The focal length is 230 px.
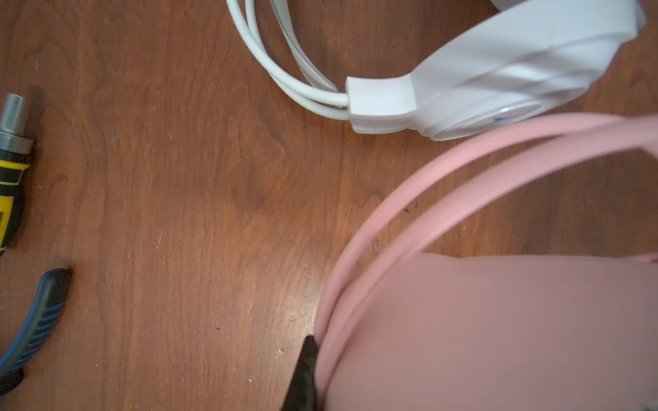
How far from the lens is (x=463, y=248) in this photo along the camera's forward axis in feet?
0.63

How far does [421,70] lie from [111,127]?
0.23 meters

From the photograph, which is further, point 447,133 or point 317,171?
point 317,171

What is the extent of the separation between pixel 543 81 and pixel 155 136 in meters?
0.24

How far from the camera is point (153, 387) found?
19.9 centimetres

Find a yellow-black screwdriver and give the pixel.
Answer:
(11, 171)

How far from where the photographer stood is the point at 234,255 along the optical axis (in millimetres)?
190

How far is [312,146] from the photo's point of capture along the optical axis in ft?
0.60

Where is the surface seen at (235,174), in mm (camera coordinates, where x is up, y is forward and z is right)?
(29, 184, -70)

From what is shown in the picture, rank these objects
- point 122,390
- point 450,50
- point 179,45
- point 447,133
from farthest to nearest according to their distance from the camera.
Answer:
point 122,390 > point 179,45 > point 447,133 > point 450,50

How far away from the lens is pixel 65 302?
189 mm

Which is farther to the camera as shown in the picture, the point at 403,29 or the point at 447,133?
the point at 403,29

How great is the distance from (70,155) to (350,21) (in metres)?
0.24

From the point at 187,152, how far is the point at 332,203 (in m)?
0.12

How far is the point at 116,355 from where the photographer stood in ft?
0.64

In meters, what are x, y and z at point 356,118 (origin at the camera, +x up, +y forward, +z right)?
(0.053, 0.139, 0.020)

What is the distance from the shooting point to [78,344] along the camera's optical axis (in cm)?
19.5

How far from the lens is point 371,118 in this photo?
0.13m
